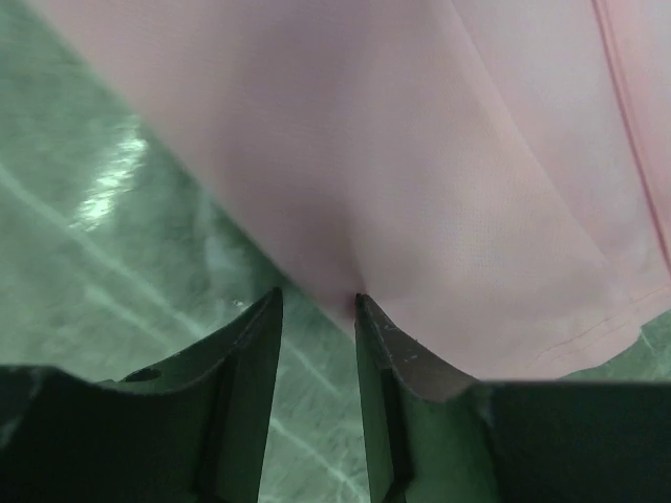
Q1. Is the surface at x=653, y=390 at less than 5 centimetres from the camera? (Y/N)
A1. Y

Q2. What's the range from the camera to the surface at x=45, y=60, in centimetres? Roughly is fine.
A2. 11 centimetres

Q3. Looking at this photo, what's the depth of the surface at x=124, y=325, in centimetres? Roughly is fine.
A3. 15 centimetres

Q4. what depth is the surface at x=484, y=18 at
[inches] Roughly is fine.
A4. 5 inches

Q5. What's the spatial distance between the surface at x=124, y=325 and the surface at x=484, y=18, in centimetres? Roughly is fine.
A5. 16 centimetres

